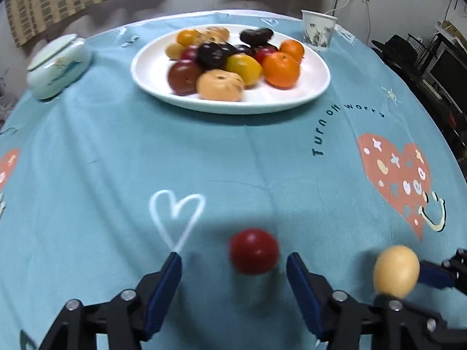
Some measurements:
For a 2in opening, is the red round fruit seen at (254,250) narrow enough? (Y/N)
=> Y.
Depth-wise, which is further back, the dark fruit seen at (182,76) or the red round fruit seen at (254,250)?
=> The dark fruit.
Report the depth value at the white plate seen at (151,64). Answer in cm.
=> Roughly 20.8cm.
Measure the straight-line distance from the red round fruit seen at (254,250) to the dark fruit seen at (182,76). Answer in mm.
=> Roughly 176mm.
